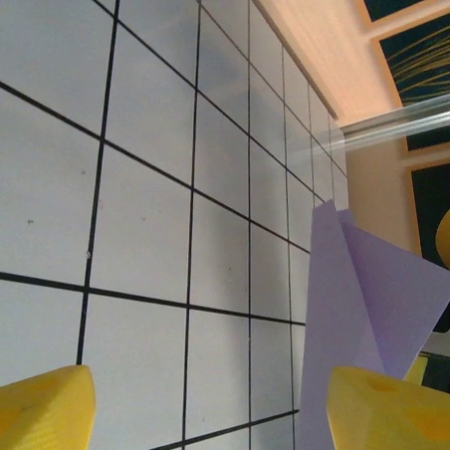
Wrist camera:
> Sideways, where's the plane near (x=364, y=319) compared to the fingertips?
Right 8.1 centimeters
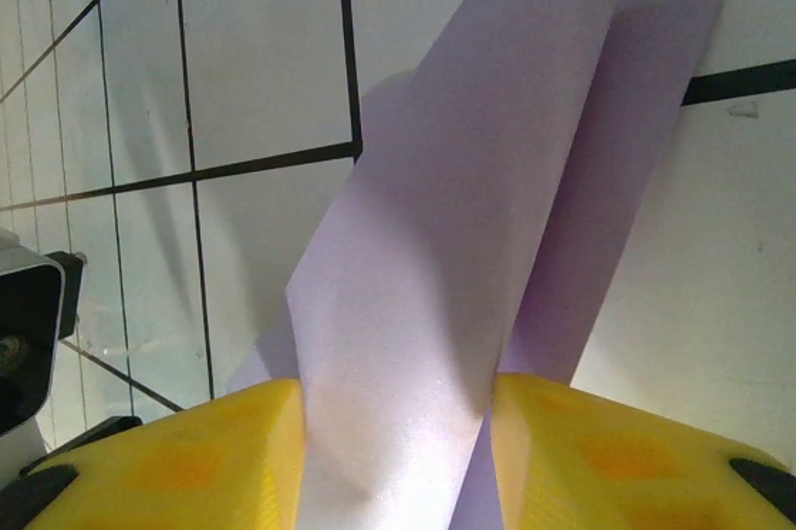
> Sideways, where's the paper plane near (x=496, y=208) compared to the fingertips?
Right 1.6 centimeters
